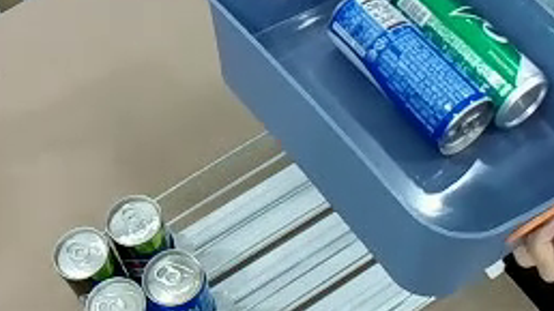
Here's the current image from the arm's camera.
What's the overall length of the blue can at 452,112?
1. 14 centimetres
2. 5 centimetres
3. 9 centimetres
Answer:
1.
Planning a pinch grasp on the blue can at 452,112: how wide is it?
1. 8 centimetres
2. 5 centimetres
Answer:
2.
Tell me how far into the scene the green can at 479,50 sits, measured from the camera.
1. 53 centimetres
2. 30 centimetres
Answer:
1.
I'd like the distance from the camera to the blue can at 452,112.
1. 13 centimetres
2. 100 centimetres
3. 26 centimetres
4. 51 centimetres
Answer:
4.
